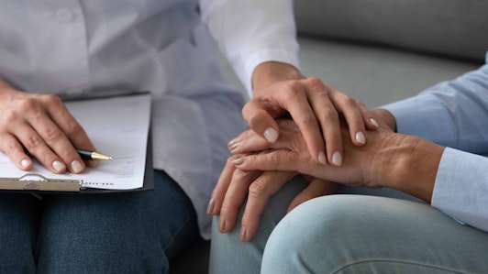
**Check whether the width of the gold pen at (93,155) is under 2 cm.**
yes

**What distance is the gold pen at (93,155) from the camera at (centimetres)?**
roughly 120 cm

